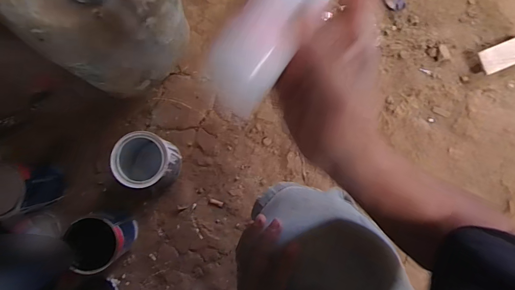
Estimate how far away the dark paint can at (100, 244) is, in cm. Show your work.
Opposite edges: (63, 236), (137, 236)
Real size ≈ 15.9 cm
Size in the image = 137 - 63 = 74 px
Focal length ≈ 320 px
Distance from the camera = focal length × real size / size in the image = 320 × 15.9 / 74 = 68.8 cm
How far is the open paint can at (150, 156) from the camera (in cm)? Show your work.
Opposite edges: (109, 159), (181, 159)
Real size ≈ 15.6 cm
Size in the image = 181 - 109 = 72 px
Distance from the camera = focal length × real size / size in the image = 320 × 15.6 / 72 = 69.3 cm
